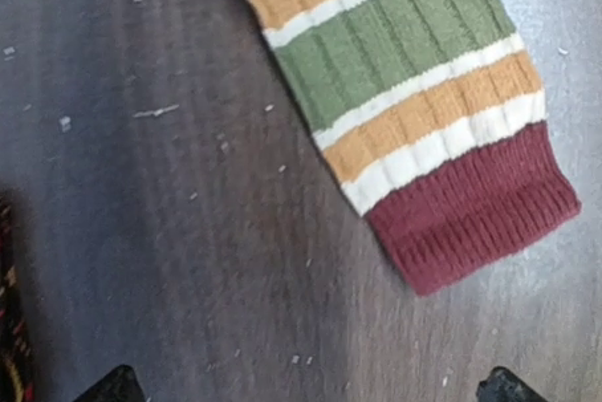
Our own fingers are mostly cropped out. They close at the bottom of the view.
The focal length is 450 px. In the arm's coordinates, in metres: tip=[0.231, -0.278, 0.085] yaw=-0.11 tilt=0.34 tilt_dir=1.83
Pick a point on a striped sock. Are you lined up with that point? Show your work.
Striped sock: at (393, 39)
Spot straight below the gripper: (335, 282)
Error right in the picture ~ 0.020 m
Error up in the picture ~ 0.091 m
Picture right, in the arm's axes = (cos(yaw), sin(yaw)) = (cos(-0.11), sin(-0.11)) = (0.994, -0.110)
Picture up, in the arm's axes = (-sin(yaw), cos(yaw)) = (0.110, 0.994)
Move = error right * picture right + error up * picture up = 0.020 * (0.994, -0.110) + 0.091 * (0.110, 0.994) = (0.030, 0.088) m
Target = tip + move = (0.231, -0.278) + (0.030, 0.088) = (0.261, -0.190) m
Length of the move = sqrt(0.030**2 + 0.088**2) = 0.093 m
Lined up (within 0.02 m)? 0.093 >= 0.02, so no
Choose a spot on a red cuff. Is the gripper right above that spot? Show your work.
Red cuff: at (499, 198)
Spot straight below the gripper: (335, 282)
Error right in the picture ~ 0.058 m
Error up in the picture ~ 0.036 m
Picture right, in the arm's axes = (cos(yaw), sin(yaw)) = (cos(-0.11), sin(-0.11)) = (0.994, -0.110)
Picture up, in the arm's axes = (-sin(yaw), cos(yaw)) = (0.110, 0.994)
Move = error right * picture right + error up * picture up = 0.058 * (0.994, -0.110) + 0.036 * (0.110, 0.994) = (0.062, 0.029) m
Target = tip + move = (0.231, -0.278) + (0.062, 0.029) = (0.293, -0.249) m
Length of the move = sqrt(0.062**2 + 0.029**2) = 0.068 m
Lined up (within 0.02 m)? 0.068 >= 0.02, so no
